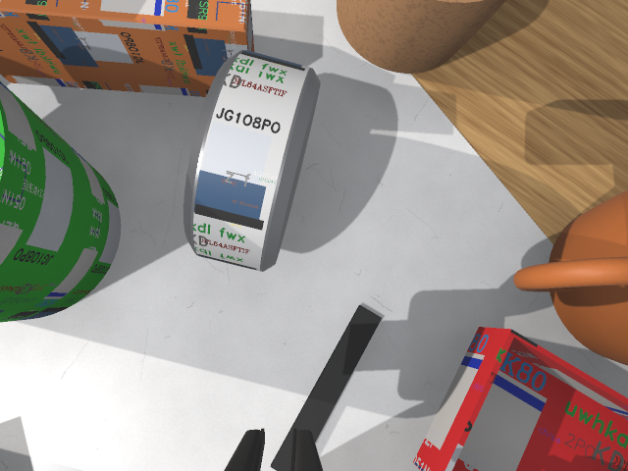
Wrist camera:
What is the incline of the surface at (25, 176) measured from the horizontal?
Roughly 89 deg

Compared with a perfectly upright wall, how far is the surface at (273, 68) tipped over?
Roughly 53 deg

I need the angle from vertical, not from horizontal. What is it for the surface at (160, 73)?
Roughly 0 deg

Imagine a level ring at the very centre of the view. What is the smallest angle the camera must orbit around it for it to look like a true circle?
Roughly 11 deg

